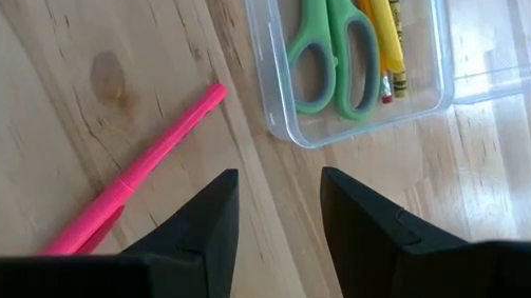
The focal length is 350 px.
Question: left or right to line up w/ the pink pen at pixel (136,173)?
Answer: Left

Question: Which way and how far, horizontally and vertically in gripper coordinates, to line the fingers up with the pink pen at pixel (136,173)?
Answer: Left by 6.7 centimetres, then down by 3.3 centimetres

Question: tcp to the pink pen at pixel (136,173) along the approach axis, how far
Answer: 6.6 centimetres

